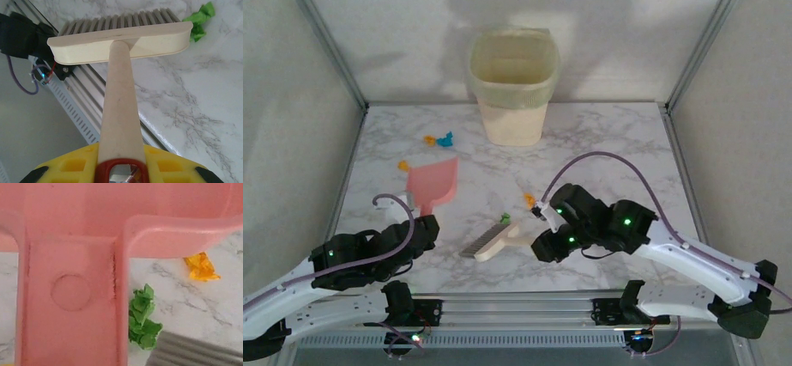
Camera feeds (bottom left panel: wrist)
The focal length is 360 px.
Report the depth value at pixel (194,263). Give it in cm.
approximately 44.1 cm
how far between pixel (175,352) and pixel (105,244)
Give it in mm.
approximately 205 mm
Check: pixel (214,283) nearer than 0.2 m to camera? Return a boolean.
false
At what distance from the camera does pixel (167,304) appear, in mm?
approximately 419 mm
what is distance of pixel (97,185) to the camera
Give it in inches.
approximately 5.1 in
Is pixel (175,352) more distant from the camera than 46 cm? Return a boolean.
false
